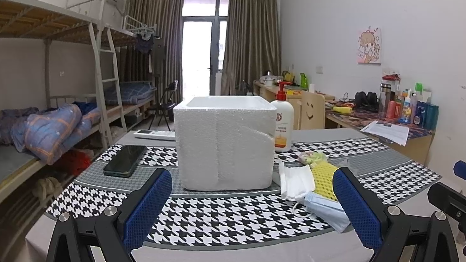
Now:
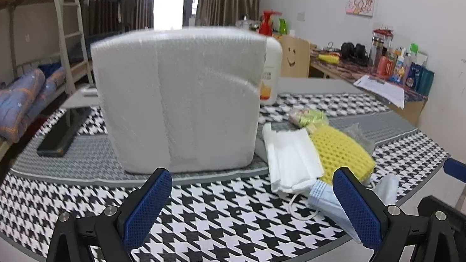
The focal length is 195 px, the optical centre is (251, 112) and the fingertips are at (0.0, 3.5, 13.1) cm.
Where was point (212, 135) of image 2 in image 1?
[245, 166]
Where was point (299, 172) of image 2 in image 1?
[300, 189]
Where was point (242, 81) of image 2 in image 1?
[263, 133]
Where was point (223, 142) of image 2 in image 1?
[252, 171]
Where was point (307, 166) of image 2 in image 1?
[306, 186]
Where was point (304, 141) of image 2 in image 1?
[306, 172]
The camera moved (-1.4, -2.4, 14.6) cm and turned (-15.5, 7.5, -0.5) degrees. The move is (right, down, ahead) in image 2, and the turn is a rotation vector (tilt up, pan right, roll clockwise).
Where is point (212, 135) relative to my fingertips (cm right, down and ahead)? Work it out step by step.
Same point in image 1: (245, 166)
Lens distortion: too large to triangulate
Estimated depth ≈ 21.2 cm
Right of the camera = (x − centre x) × depth / focal length = (212 − 251) × 21.2 / 195 = -4.2 cm
Down from the camera = (y − centre y) × depth / focal length = (135 − 112) × 21.2 / 195 = 2.5 cm
Offset = (right, down, depth) − fingertips = (-4.2, 2.5, 21.2) − (0.0, 3.5, 13.1) = (-4.2, -1.0, 8.1) cm
Between the fingers? no
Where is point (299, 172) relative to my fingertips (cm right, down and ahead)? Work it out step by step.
Same point in image 1: (300, 189)
Lens distortion: too large to triangulate
Estimated depth ≈ 21.2 cm
Right of the camera ≈ 5.5 cm
Down from the camera ≈ 7.0 cm
Offset = (right, down, depth) − fingertips = (5.5, 7.0, 21.2) − (0.0, 3.5, 13.1) = (5.5, 3.5, 8.1) cm
Between the fingers? no
